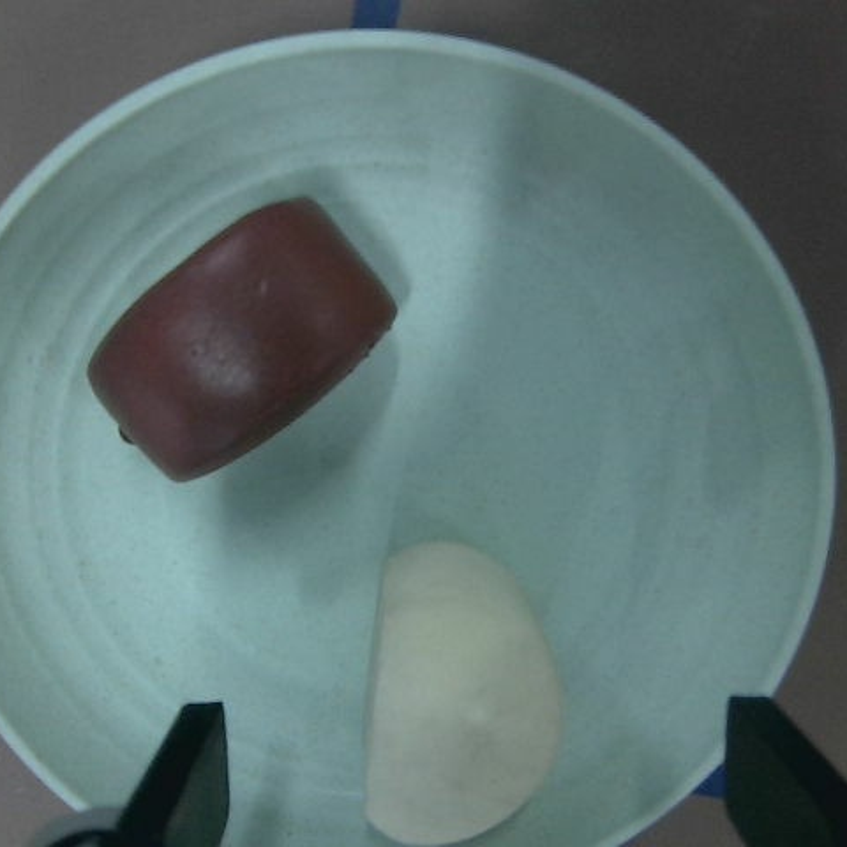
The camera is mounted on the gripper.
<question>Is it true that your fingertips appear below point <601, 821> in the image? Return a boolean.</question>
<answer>false</answer>
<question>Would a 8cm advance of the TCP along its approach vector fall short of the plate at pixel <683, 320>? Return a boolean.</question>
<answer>false</answer>
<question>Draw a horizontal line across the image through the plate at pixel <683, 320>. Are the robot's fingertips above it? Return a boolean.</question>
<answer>false</answer>
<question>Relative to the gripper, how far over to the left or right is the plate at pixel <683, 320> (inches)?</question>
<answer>right 2.0in</answer>
